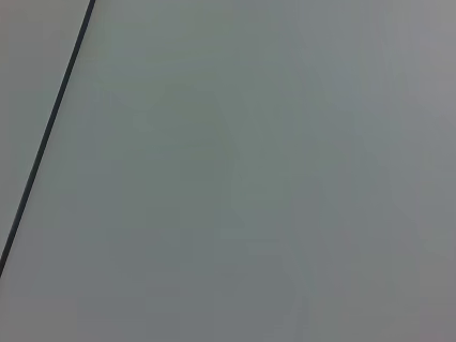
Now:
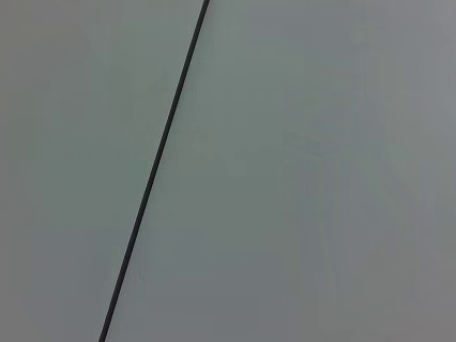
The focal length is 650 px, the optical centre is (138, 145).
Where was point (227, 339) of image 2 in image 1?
[123, 274]
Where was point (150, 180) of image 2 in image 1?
[51, 117]
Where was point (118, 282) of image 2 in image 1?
[14, 219]
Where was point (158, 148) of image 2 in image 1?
[60, 85]
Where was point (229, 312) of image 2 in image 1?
[126, 248]
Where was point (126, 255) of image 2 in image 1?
[24, 192]
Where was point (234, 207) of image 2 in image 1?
[136, 145]
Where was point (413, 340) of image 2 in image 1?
[303, 273]
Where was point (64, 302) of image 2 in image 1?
out of view
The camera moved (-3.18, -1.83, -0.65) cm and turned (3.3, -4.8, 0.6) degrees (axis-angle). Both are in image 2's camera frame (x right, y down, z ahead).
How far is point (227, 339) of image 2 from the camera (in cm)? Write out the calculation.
Same point in image 1: (123, 274)
Lens distortion: small
With the camera's turn undone = (123, 274) rotated by (-3.3, 4.8, -0.6) degrees = (179, 314)
Disparity in x = 179 − 227 = -48 px
Pixels from centre = 179 − 138 = 41 px
Depth = (focal length × move right − pixels from centre × move ahead) ÷ disparity = (650 × (-3.18) − 41 × (-0.65)) ÷ (-48) = (-2067 − (-26.65)) ÷ (-48) = -2040.35 ÷ (-48) = 42.5 cm
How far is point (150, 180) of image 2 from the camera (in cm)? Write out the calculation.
Same point in image 1: (51, 117)
Lens distortion: small
With the camera's turn undone = (51, 117) rotated by (-3.3, 4.8, -0.6) degrees = (106, 155)
Disparity in x = 106 − 150 = -44 px
Pixels from centre = 106 − 138 = -32 px
Depth = (focal length × move right − pixels from centre × move ahead) ÷ disparity = (650 × (-3.18) − (-32) × (-0.65)) ÷ (-44) = (-2067 − 20.8) ÷ (-44) = -2087.8 ÷ (-44) = 47.5 cm
